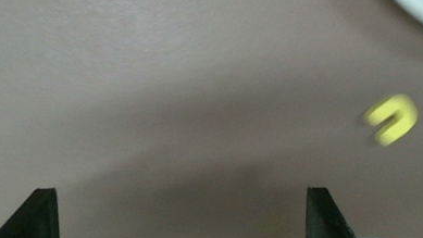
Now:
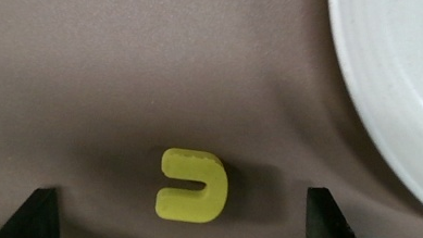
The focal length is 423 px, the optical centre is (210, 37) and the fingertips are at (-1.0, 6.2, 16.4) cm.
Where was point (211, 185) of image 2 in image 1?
[402, 112]
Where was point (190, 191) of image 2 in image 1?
[393, 121]
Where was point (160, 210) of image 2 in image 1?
[386, 140]
